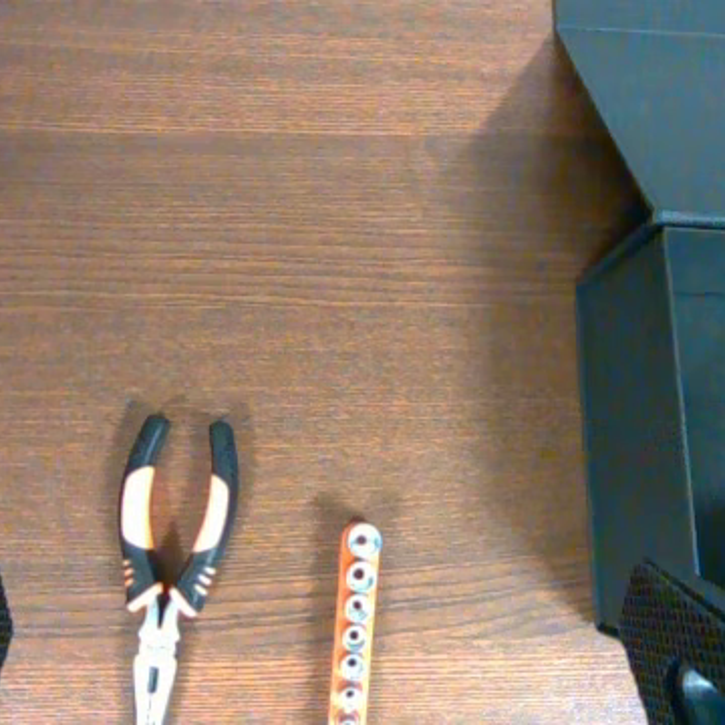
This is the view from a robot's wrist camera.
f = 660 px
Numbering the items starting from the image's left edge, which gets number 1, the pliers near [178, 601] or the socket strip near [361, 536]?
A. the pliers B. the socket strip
A.
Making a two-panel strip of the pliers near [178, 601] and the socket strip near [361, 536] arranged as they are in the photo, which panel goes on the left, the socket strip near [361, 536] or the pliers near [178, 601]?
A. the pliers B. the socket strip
A.
